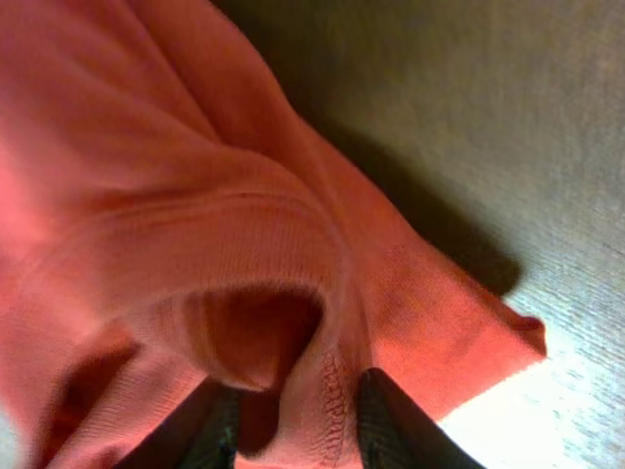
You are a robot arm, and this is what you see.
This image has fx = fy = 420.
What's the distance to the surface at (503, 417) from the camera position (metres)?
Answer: Approx. 0.159 metres.
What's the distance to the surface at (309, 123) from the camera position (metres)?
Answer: Approx. 0.135 metres.
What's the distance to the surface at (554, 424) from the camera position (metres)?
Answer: Approx. 0.155 metres.
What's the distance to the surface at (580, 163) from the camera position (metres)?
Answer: Approx. 0.121 metres.
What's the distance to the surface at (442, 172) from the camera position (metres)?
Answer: Approx. 0.131 metres.
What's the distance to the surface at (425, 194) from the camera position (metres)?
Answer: Approx. 0.135 metres.
